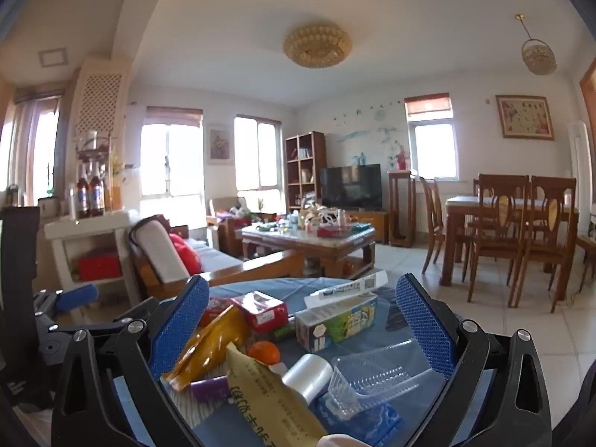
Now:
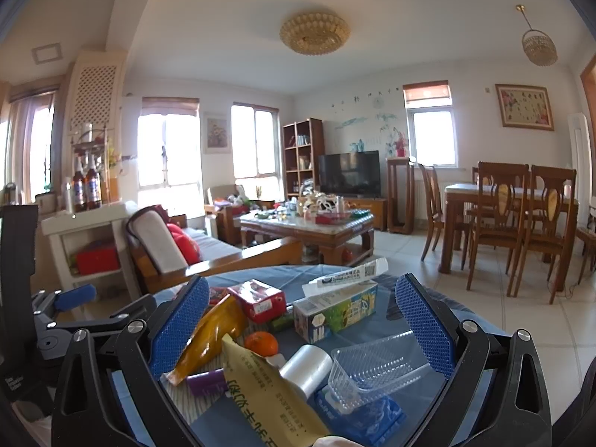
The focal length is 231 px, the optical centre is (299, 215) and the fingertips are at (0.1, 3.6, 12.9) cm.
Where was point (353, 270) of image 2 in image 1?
[354, 283]
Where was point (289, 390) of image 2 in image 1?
[290, 396]
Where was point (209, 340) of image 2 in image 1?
[213, 349]
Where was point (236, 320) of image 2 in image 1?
[239, 329]
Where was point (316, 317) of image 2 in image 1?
[317, 327]
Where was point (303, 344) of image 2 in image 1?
[305, 353]
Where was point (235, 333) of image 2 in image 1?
[238, 342]
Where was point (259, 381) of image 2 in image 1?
[261, 388]
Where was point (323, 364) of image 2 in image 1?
[324, 372]
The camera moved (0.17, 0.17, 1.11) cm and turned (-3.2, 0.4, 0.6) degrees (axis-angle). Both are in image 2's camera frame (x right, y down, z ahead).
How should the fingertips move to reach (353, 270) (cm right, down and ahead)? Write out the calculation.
Same point in image 1: (354, 283)
Lens distortion: small
Corrected for the turn = (354, 283) rotated by (3.2, -0.4, -0.6) degrees = (352, 269)
Shift in x = 352 - 353 = -1 px, too small to triangulate
Depth by eye ~ 30.0 cm
Right of the camera ~ 7.4 cm
Down from the camera ~ 7.5 cm
Offset = (right, down, depth) - fingertips = (7.4, 7.5, 30.0) - (0.1, 3.6, 12.9) = (7.3, 3.9, 17.1) cm
Is that point where the fingertips would close? no
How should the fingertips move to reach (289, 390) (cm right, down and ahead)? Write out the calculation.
Same point in image 1: (290, 396)
Lens distortion: too large to triangulate
Depth by eye ~ 14.4 cm
Right of the camera ~ -0.8 cm
Down from the camera ~ 13.9 cm
Offset = (right, down, depth) - fingertips = (-0.8, 13.9, 14.4) - (0.1, 3.6, 12.9) = (-0.9, 10.3, 1.5) cm
Is that point where the fingertips would close? no
